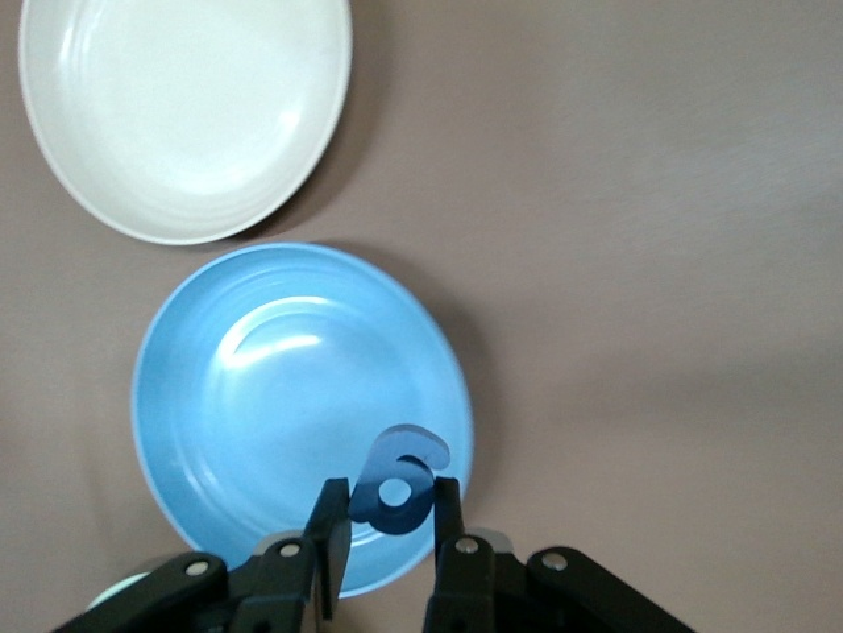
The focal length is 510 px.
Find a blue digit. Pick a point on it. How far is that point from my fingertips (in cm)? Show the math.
Where the fingertips would meet: at (390, 504), depth ≈ 16.4 cm
Blue digit: at (399, 480), depth ≈ 14.9 cm
Ahead = object depth − fingertip depth = 14.9 − 16.4 = -1.5 cm
Right of the fingertips ≈ 0.4 cm
Down from the fingertips ≈ -1.2 cm
Total distance = √(ahead² + right² + down²) = √((-1.5)² + 0.4² + (-1.2)²) = 2.0 cm
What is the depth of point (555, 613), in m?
0.101
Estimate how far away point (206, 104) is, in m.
0.293
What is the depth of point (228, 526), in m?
0.303
